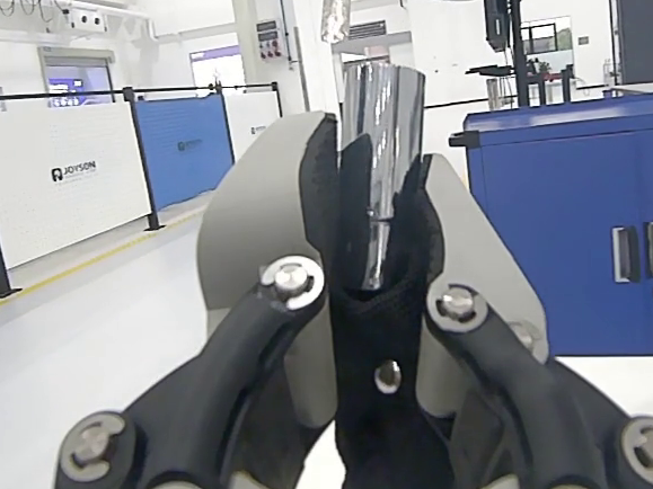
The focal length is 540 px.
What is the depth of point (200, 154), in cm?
516.9
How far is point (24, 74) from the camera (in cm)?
586.6
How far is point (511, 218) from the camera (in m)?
1.08
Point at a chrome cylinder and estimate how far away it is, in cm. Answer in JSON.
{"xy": [382, 110], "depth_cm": 12.1}
